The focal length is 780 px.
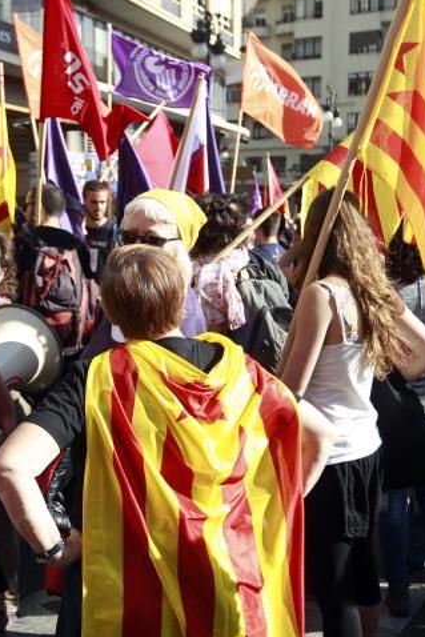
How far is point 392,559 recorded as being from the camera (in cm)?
360

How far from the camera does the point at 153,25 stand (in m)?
26.7

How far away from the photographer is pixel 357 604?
2657 millimetres

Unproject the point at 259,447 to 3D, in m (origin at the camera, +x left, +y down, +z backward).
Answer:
(-0.11, 0.31, -1.90)

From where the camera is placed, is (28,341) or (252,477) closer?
(252,477)

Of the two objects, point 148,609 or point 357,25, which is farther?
point 357,25

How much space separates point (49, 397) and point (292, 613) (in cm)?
80

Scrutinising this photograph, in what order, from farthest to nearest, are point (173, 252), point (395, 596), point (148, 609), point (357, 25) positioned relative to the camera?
point (357, 25) > point (395, 596) > point (173, 252) > point (148, 609)

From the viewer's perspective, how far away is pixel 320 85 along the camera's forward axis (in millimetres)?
51320

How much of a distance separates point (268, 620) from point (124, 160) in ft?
12.2

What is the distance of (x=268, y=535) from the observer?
190 cm

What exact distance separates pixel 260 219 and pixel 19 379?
47.0 inches

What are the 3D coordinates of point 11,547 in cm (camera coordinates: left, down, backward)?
(91, 103, -347)

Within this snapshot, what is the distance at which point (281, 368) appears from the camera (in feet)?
8.33

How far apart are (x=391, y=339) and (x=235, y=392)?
876mm

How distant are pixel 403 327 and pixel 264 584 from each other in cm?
121

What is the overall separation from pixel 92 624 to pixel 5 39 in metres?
19.6

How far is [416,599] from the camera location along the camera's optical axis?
12.4 ft

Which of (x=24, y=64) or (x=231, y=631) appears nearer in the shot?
(x=231, y=631)

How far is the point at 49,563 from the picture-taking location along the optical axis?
176 cm

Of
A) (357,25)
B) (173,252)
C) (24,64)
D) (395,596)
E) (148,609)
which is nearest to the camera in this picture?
(148,609)

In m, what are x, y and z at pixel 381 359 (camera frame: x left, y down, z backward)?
(-0.55, 0.13, -2.55)

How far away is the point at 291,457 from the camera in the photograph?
1.96 meters
